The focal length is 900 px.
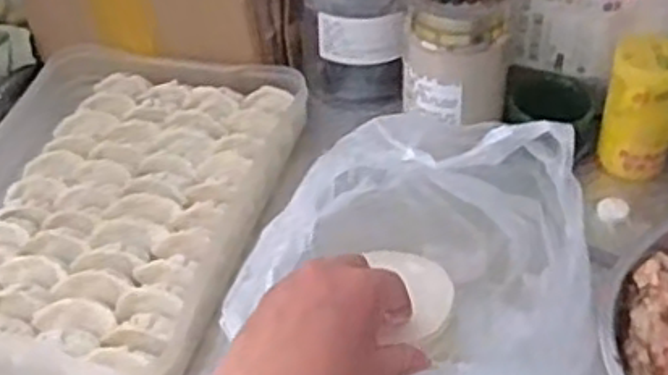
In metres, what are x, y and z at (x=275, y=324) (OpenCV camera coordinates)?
(-0.028, 0.066, 0.432)

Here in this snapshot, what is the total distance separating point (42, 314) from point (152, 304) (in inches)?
2.61

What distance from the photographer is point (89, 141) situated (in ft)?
2.196

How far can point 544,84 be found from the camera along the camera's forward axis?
681 mm

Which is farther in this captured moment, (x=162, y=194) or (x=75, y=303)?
(x=162, y=194)

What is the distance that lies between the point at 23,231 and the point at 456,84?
30.8 centimetres

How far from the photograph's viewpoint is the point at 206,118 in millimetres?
681

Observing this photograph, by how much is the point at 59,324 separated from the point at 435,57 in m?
0.302

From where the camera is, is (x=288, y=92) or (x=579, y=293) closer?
(x=579, y=293)

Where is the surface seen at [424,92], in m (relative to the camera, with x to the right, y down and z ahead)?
(0.063, -0.066, 0.636)

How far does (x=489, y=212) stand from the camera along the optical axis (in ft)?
1.813

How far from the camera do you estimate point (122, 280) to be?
1.848 feet

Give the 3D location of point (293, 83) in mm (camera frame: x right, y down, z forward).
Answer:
(-31, -80, 698)

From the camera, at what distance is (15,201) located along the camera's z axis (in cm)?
62.3

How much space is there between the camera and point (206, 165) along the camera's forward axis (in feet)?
2.089

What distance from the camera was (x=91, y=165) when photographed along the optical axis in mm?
649

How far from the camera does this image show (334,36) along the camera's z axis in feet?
2.274

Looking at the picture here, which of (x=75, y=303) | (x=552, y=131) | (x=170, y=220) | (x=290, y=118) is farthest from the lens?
(x=290, y=118)

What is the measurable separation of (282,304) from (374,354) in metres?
0.052

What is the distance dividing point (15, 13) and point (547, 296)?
52.4cm

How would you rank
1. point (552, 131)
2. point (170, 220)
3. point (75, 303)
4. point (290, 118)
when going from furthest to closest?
point (290, 118)
point (170, 220)
point (75, 303)
point (552, 131)

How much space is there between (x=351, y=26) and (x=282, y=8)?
6.4 centimetres
